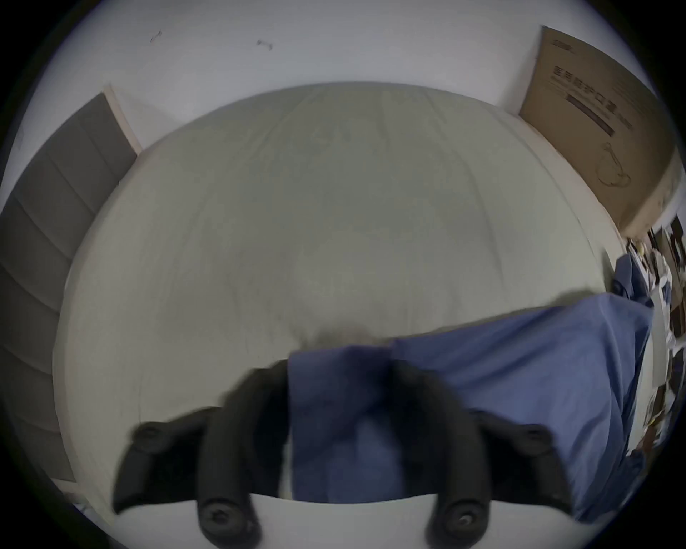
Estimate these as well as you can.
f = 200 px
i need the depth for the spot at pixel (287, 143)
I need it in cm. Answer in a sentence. The spot at pixel (287, 143) appears at a camera distance of 21.8cm.
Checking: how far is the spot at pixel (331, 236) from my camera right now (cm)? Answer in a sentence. The range from the camera to the spot at pixel (331, 236) is 14.5cm.
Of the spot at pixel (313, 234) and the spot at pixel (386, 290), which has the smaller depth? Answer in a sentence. Of the spot at pixel (313, 234) and the spot at pixel (386, 290), the one in front from the camera's view is the spot at pixel (386, 290).
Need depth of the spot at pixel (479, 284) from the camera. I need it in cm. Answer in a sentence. From where the picture was taken, the spot at pixel (479, 284) is about 12.3cm away.
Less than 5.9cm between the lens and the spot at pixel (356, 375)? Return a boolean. false
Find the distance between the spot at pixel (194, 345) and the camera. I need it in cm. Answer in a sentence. The distance from the camera to the spot at pixel (194, 345) is 11.2cm.
